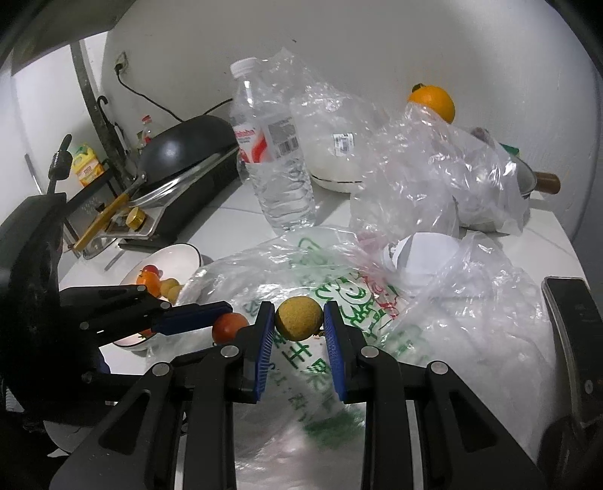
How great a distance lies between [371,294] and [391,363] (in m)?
0.137

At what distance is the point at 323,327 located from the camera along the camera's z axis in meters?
0.117

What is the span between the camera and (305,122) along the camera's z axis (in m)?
0.311

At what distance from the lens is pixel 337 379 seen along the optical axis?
0.241 ft

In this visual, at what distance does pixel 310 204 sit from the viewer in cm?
29.0

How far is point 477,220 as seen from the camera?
0.486ft

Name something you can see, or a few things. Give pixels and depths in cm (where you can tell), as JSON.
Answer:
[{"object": "large orange", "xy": [432, 101], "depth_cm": 30.2}, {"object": "dull yellow fruit", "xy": [299, 319], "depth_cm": 11.3}, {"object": "crumpled clear bags", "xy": [445, 173]}]

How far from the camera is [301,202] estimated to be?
0.910 feet

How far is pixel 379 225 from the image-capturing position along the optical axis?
203mm

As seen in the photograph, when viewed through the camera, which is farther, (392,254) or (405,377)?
(392,254)

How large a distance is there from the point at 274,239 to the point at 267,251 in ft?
0.046

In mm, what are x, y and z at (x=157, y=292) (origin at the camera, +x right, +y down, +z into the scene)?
(-190, 62, 267)

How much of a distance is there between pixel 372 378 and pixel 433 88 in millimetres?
462

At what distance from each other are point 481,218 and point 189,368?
8.24 inches

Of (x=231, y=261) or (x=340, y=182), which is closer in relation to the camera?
(x=231, y=261)

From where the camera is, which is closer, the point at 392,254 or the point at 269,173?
the point at 392,254

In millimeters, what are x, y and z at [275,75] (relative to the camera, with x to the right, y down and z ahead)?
(-40, -298, 326)

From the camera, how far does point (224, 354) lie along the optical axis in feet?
0.250
